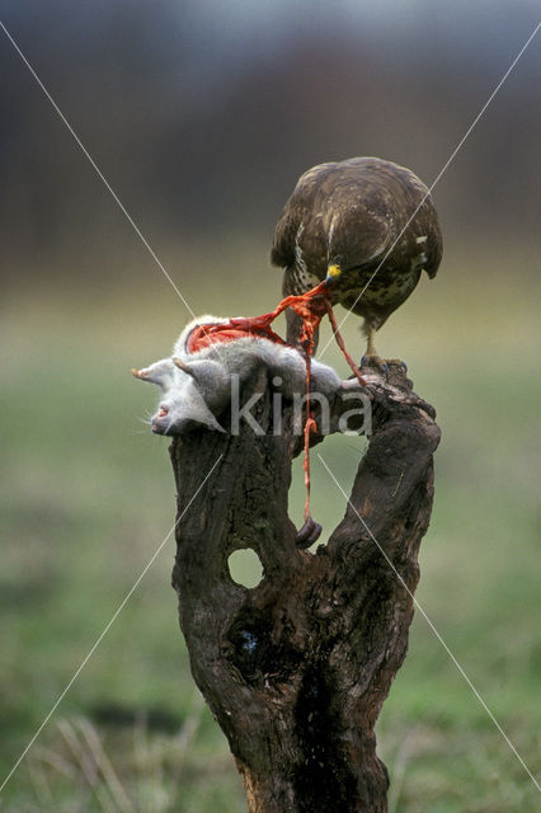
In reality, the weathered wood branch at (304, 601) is 0.24 metres wide.
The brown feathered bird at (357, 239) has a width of 0.23 metres.
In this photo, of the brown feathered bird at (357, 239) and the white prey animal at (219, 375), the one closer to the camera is the white prey animal.
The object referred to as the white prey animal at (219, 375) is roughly 0.22 metres long.
